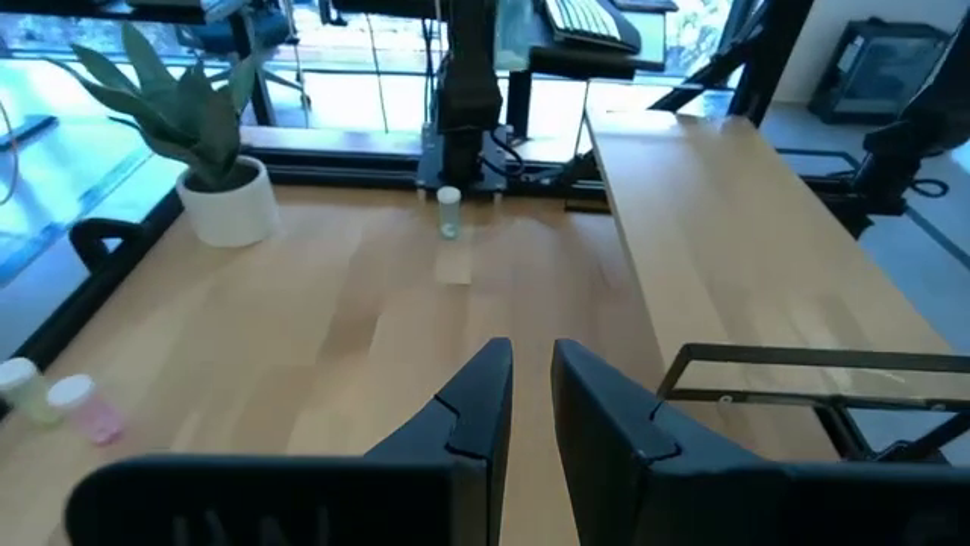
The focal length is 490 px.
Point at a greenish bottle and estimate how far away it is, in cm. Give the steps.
Location: (447, 205)
Opposite edges: (449, 185), (449, 238)
Size in the image = 238 - 185 = 53 px
True size ≈ 6.8 cm
Distance from the camera = focal length · true size / size in the image = 490 · 6.8 / 53 = 62.9 cm
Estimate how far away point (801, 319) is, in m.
0.339
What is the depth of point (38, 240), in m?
1.955
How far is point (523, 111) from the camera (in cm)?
163.8
